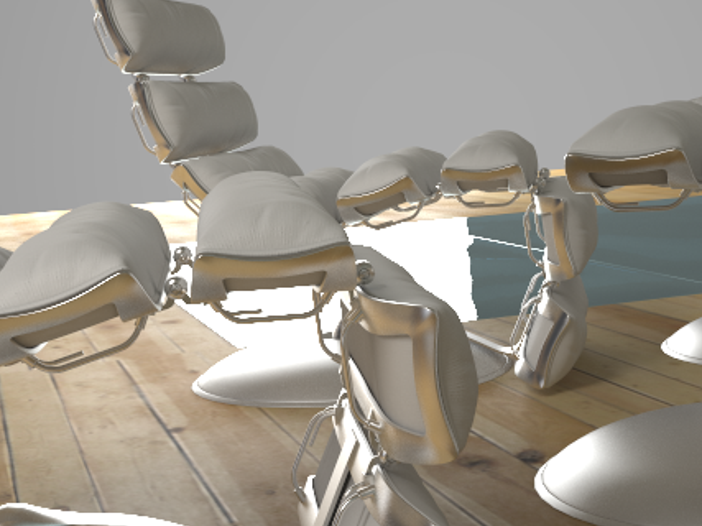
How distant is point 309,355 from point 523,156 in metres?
0.48

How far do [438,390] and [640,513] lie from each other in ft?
1.61

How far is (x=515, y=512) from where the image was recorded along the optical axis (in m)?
1.65

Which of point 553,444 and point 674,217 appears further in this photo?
point 674,217

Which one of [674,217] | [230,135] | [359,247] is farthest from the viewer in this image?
[674,217]

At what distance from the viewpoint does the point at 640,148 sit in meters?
1.45

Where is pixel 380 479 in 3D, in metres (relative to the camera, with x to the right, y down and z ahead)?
(0.03, 0.18, 1.25)

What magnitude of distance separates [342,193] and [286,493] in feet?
1.93

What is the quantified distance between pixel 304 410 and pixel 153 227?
77 cm

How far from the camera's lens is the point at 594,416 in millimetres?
2078

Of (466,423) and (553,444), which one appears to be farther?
(553,444)

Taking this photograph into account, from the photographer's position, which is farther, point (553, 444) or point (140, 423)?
point (140, 423)

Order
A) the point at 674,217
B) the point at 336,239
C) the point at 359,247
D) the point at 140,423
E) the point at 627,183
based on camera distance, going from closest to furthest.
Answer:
the point at 336,239
the point at 627,183
the point at 359,247
the point at 140,423
the point at 674,217

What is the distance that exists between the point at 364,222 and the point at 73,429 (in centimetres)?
54

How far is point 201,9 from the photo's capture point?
265 centimetres

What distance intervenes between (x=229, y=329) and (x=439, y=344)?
203 cm

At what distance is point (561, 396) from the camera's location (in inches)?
87.7

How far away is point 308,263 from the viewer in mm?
1137

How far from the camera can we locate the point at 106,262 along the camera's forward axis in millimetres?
1131

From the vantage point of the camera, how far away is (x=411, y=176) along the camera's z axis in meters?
2.23

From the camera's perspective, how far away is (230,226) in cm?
114

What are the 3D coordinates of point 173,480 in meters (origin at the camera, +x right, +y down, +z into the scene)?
(-0.22, 0.27, 1.91)

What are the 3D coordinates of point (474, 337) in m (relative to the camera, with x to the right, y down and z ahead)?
(0.21, 0.13, 2.51)
